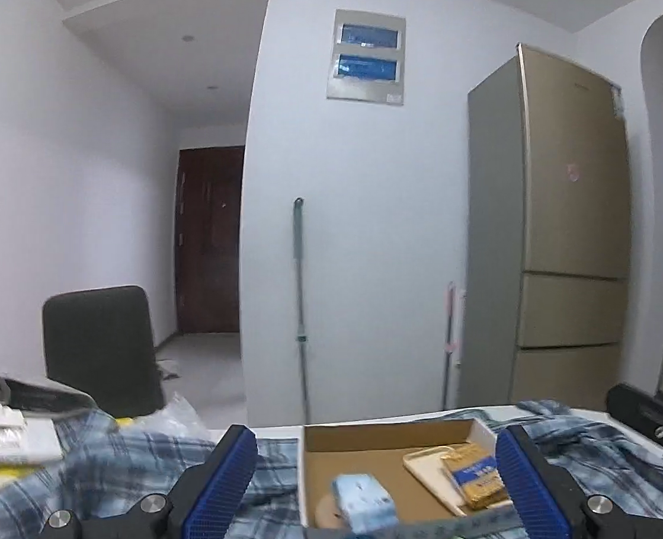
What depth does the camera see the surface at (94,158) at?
2.13 metres, roughly.
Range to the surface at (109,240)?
Somewhere near 2.48 metres.
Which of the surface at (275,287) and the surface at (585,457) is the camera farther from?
Farther: the surface at (275,287)
